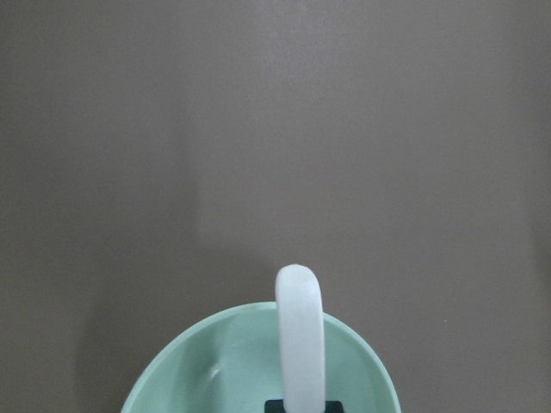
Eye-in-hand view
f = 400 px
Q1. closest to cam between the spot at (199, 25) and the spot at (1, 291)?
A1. spot at (1, 291)

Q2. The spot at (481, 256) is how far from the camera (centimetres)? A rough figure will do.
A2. 27

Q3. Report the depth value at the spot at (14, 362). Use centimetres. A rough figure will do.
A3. 21

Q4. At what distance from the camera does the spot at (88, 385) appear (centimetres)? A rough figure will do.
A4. 21

